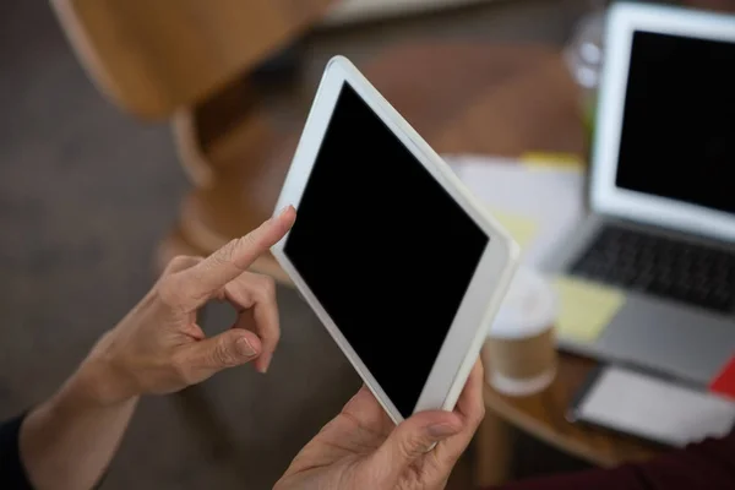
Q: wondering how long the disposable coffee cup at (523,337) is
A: 0.12 metres
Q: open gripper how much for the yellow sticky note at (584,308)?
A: 0.07 metres
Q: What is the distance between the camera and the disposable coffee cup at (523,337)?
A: 1.24 metres
